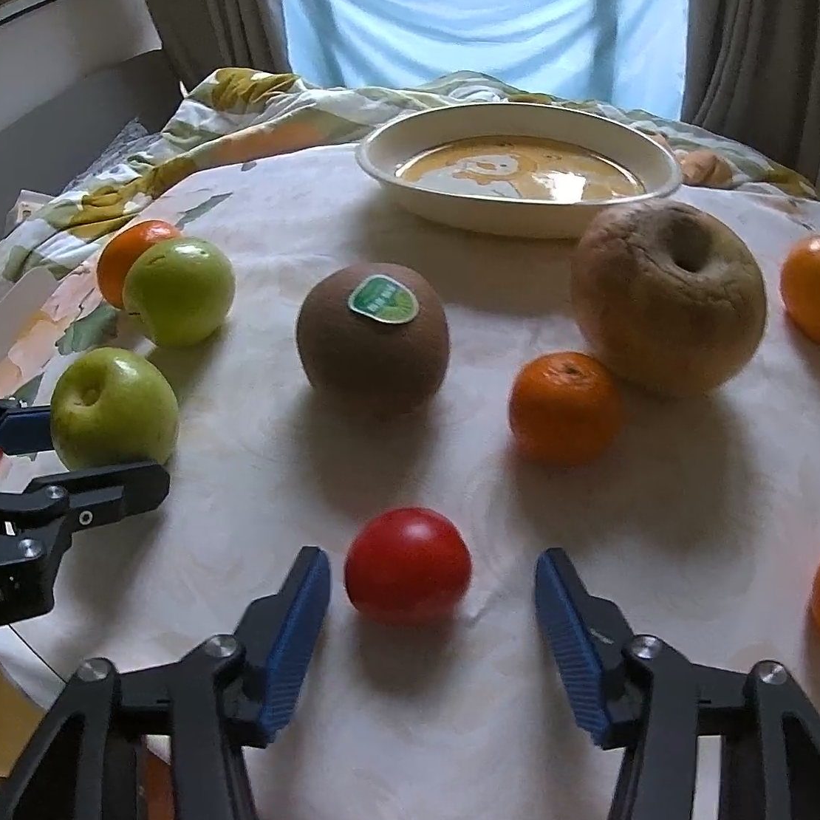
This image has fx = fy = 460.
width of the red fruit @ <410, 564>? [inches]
Probably around 1.2 in.
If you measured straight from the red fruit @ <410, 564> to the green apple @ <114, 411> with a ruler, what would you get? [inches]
4.2 in
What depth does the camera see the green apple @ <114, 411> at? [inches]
It's roughly 4.8 in from the lens.
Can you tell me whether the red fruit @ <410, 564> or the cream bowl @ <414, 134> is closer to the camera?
Pretty sure it's the red fruit.
